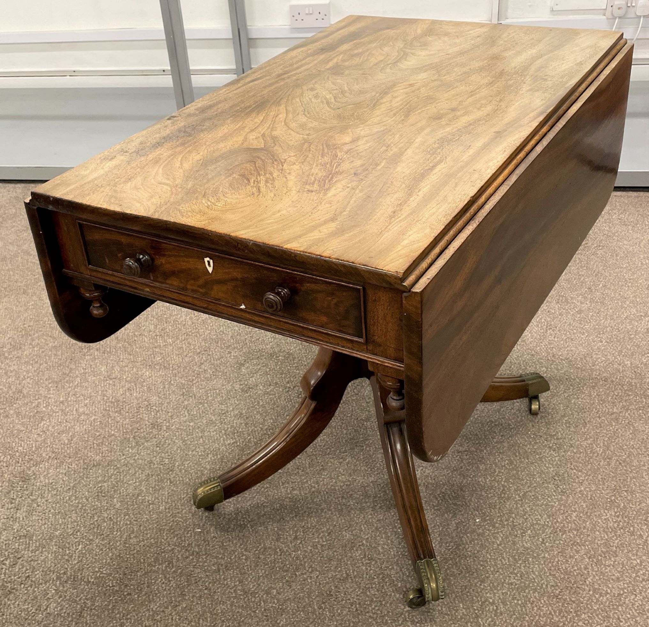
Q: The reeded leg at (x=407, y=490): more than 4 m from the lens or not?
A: No.
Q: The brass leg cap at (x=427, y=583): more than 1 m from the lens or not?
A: Yes.
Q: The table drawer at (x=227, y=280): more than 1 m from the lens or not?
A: Yes.
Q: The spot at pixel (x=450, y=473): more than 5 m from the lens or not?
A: No.
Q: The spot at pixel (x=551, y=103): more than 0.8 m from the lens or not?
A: Yes.
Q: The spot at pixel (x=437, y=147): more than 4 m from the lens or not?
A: No.
